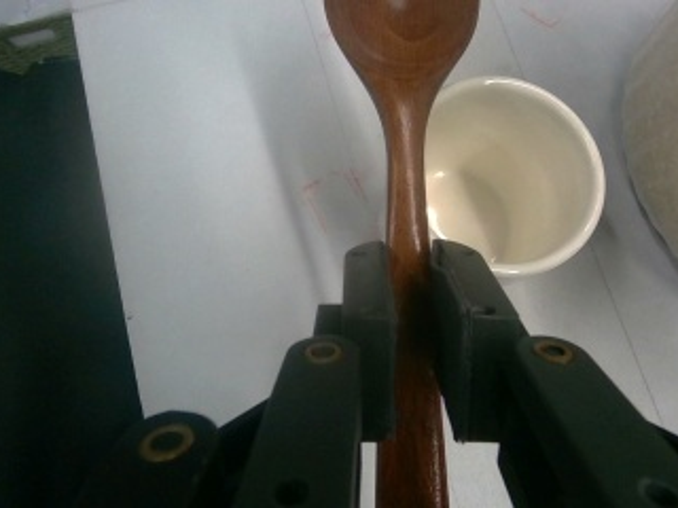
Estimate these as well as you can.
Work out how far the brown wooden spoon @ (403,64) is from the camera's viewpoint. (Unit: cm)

around 10.1 cm

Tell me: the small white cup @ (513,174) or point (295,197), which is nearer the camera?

the small white cup @ (513,174)

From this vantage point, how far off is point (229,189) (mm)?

around 204 mm

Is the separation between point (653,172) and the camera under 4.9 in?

no

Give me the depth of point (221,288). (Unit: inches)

around 7.7 in

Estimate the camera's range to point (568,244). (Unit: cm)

around 12.7 cm

